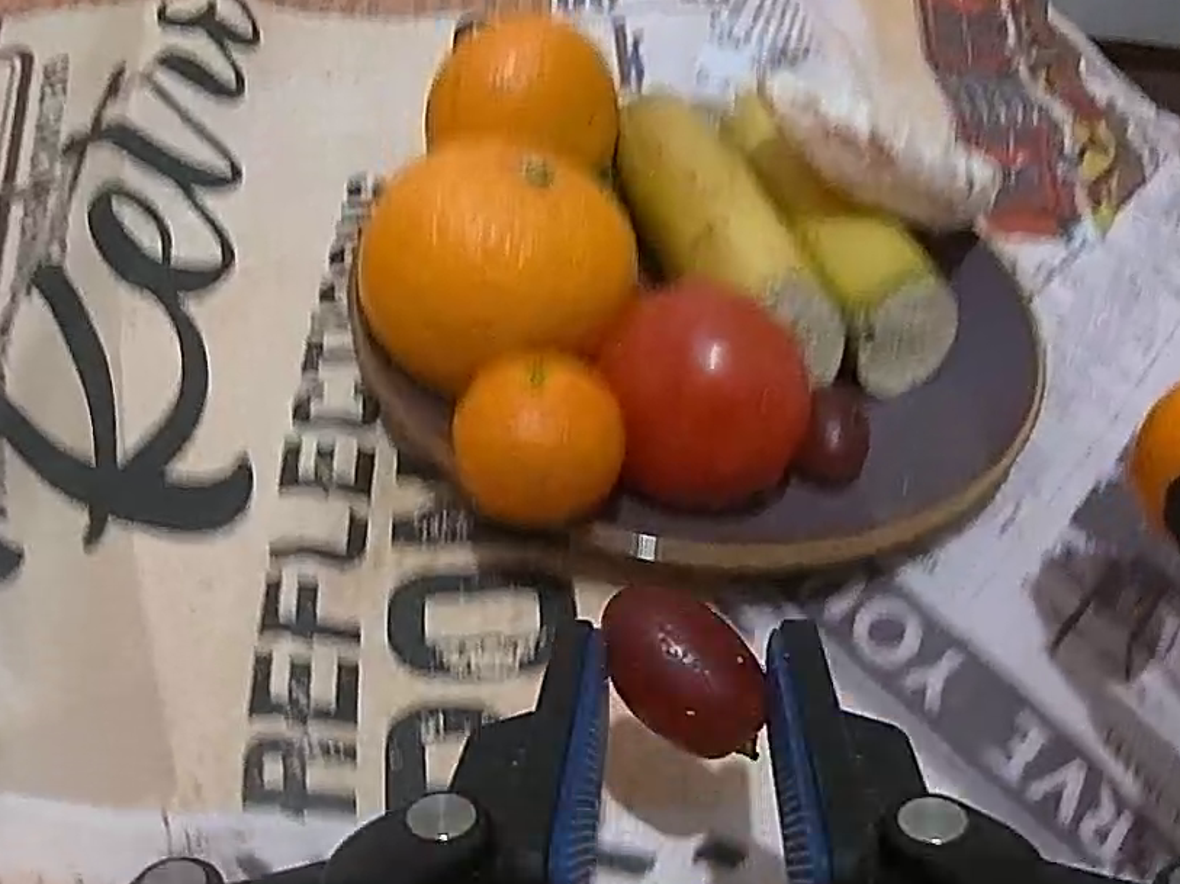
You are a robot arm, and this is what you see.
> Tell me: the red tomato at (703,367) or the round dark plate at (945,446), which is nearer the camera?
The red tomato is closer.
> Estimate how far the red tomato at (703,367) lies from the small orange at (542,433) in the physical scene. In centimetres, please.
The distance is about 3.8 cm.
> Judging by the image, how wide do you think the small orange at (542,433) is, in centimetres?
I'd estimate 3.3 cm.
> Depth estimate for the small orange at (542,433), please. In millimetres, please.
Estimated at 165 mm.
